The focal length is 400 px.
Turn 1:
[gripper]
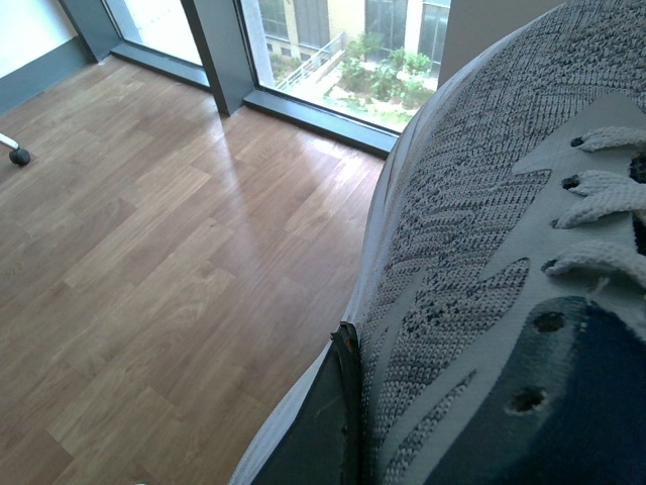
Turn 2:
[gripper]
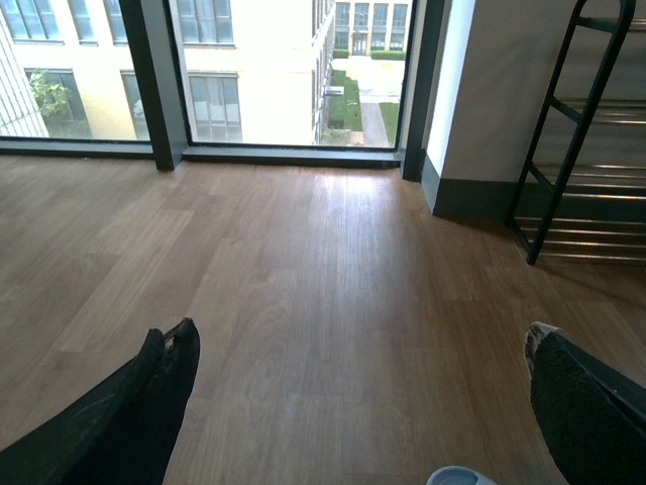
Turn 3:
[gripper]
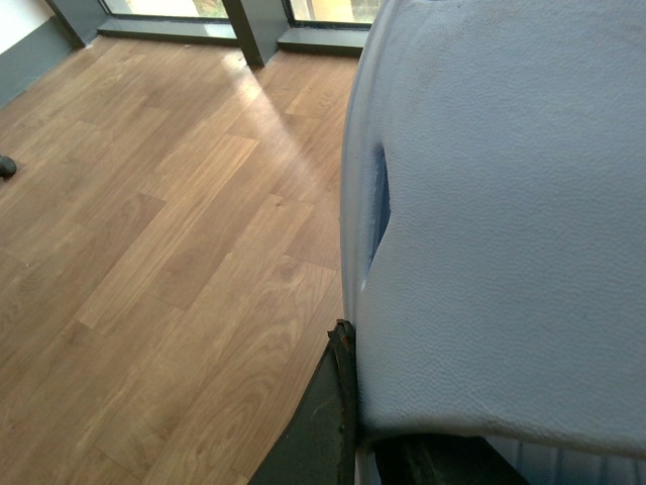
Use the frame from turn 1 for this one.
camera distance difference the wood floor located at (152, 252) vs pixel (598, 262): 41.3 inches.
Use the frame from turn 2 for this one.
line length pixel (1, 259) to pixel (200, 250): 18.3 inches.
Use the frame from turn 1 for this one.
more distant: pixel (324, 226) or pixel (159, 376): Pixel (324, 226).
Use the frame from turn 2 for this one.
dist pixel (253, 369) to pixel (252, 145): 42.5 inches.
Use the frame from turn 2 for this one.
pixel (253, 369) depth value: 26.5 inches.
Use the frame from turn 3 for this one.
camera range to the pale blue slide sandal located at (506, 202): 2.5 inches.
